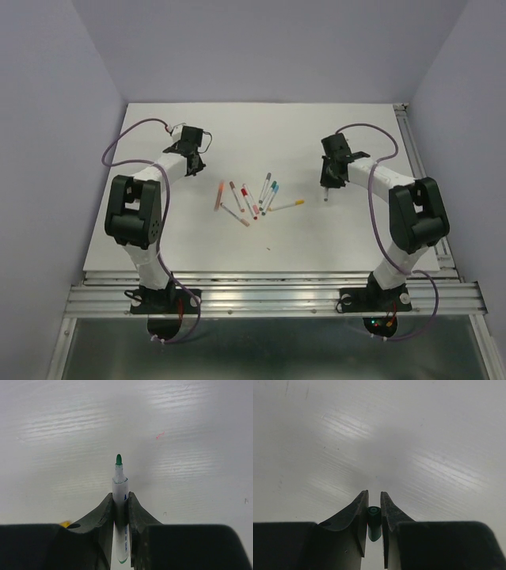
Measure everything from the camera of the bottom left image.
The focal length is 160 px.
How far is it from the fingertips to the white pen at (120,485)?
That's about 31 mm.
